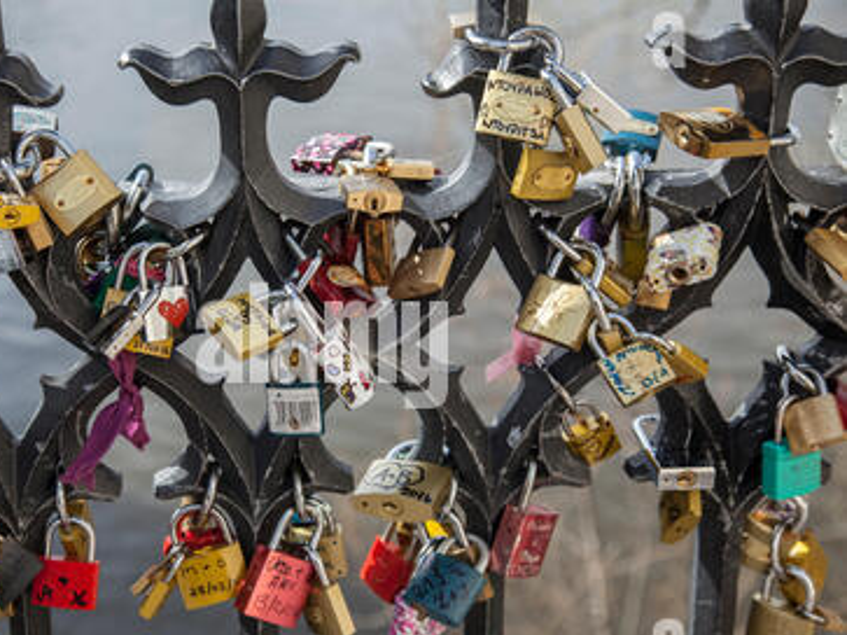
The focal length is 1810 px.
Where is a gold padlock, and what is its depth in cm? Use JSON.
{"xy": [71, 187], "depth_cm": 87.6}
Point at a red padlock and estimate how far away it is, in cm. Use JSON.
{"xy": [276, 582], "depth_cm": 95.0}
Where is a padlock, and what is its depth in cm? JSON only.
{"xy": [717, 134], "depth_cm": 89.1}
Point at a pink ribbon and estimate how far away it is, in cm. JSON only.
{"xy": [110, 426], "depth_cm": 92.0}
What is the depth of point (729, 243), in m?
0.934
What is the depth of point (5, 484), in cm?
93.0
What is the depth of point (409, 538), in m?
1.002
